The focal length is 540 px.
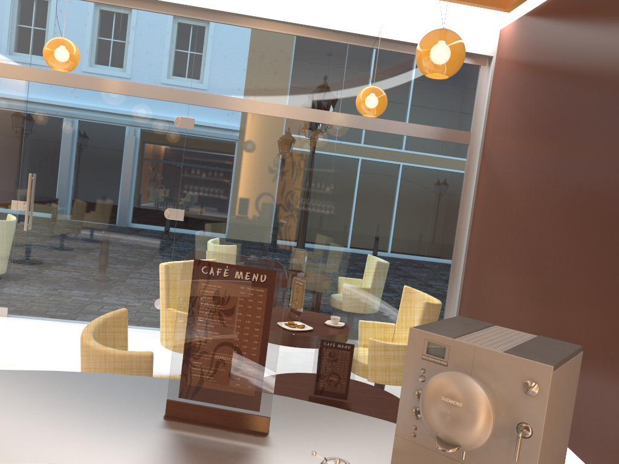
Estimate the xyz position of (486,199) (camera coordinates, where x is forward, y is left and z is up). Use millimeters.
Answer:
(5842, -1933, 359)

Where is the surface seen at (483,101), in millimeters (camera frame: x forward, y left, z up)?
(6140, -1991, 1492)

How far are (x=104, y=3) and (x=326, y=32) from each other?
235 centimetres

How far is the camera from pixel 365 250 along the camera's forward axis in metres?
6.12

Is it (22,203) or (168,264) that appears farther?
(22,203)

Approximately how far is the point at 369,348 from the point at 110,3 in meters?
4.41

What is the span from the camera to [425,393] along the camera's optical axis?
0.97 m

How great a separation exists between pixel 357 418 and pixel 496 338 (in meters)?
0.52

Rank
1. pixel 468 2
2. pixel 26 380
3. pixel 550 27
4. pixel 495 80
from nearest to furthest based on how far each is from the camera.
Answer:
pixel 26 380
pixel 550 27
pixel 468 2
pixel 495 80

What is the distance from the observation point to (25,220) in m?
5.60

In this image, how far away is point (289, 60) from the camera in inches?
231

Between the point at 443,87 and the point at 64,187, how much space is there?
14.1ft

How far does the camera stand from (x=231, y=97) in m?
5.80

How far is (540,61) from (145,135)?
4026 mm

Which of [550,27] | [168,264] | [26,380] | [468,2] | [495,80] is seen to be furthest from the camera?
[495,80]

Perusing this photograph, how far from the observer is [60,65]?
15.1 feet

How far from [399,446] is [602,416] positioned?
10.3ft

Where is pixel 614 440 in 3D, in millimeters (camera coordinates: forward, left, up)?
(3375, -1920, -1311)

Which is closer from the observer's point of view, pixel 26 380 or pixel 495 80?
pixel 26 380

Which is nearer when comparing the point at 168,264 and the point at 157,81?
the point at 168,264

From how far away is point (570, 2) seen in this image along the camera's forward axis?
4658mm

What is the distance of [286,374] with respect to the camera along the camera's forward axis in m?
2.98

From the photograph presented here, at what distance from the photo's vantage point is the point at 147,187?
5.78 meters
